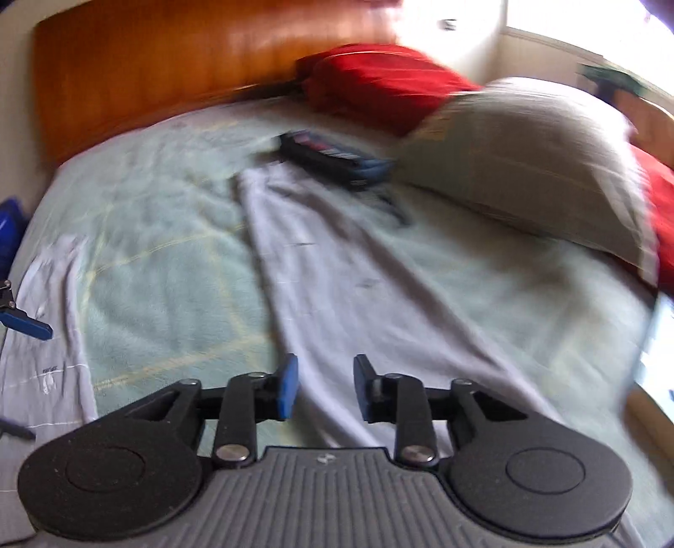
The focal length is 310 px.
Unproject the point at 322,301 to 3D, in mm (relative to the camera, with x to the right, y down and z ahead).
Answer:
(-4, 10, 264)

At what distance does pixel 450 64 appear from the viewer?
4.694 feet

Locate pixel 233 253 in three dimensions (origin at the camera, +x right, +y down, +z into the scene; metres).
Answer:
(-0.095, -0.037, 0.307)

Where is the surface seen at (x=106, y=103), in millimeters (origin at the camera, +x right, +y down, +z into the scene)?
(-701, -591, 678)

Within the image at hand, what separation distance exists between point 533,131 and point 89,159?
94.5cm

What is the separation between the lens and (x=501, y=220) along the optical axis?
37.2cm

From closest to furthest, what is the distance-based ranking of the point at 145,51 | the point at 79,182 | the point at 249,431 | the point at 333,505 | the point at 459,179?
the point at 333,505, the point at 249,431, the point at 459,179, the point at 79,182, the point at 145,51

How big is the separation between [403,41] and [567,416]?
1.570 metres

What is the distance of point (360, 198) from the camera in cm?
39.5

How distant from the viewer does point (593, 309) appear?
0.257 meters

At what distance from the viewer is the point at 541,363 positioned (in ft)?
0.705

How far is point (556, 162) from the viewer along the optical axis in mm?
301

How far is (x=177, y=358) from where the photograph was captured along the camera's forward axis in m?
0.215

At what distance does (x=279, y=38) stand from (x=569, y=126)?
1016 millimetres

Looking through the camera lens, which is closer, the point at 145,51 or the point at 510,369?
the point at 510,369

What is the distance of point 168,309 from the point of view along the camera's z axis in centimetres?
25.0

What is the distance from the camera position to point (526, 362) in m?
0.217

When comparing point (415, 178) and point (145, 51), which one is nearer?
point (415, 178)

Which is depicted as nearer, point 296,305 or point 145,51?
point 296,305

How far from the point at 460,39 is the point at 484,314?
2020 mm

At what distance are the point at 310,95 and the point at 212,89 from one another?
0.369 m

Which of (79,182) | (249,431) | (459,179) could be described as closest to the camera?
(249,431)

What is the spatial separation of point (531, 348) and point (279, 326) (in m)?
0.215
